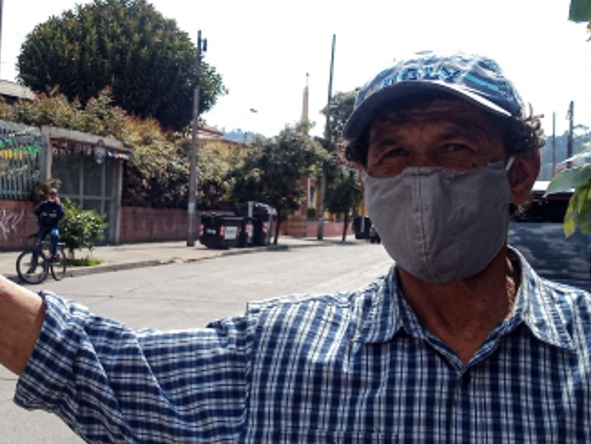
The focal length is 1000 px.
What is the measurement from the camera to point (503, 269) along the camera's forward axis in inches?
74.0

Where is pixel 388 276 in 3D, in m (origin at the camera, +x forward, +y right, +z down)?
(1.84, 0.17, 0.10)

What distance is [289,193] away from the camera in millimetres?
38432

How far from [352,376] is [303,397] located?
0.09m

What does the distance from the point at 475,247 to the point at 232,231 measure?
30223 mm

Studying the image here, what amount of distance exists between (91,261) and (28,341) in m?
20.4

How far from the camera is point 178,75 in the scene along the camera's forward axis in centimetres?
4426

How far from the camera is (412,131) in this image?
1870 mm

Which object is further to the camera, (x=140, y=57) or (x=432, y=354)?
(x=140, y=57)

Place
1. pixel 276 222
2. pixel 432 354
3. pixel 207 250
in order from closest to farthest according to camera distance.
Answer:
pixel 432 354 → pixel 207 250 → pixel 276 222

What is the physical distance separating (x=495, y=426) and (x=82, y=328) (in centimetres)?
68

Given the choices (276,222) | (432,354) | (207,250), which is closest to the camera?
(432,354)

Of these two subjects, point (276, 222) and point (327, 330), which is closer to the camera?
point (327, 330)

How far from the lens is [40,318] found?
5.41 feet

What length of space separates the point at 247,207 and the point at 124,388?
32.7 meters

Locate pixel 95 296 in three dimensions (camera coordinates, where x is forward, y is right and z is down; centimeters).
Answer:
(1549, -313, 117)

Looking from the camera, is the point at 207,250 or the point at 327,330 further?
the point at 207,250

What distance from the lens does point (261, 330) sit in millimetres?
1741

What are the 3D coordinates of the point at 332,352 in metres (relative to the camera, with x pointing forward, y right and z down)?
(1.67, 0.06, 0.21)

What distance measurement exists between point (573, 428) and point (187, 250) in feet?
91.6

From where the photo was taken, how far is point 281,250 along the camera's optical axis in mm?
33443

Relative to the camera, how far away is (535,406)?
1.57 m

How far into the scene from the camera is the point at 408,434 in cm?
156
